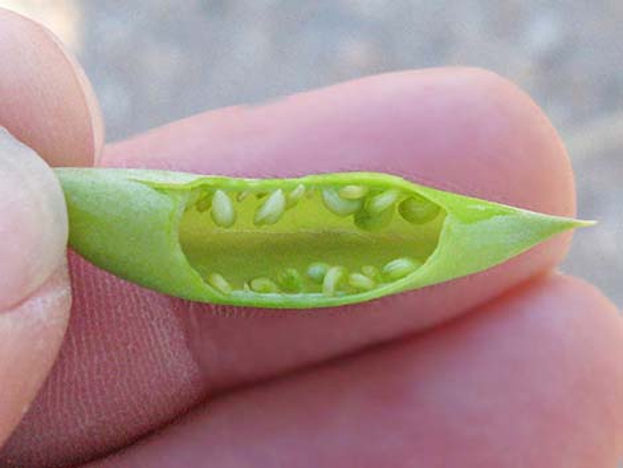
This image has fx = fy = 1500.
[request] Jaw opening for the green seed pod near (x=294, y=240), in meters? No need to be exact. Just the number.
[reply] 0.01
[request] Next: overall length of the green seed pod near (x=294, y=240). (Unit: meters) No need to be exact. Just the number.
[reply] 0.04
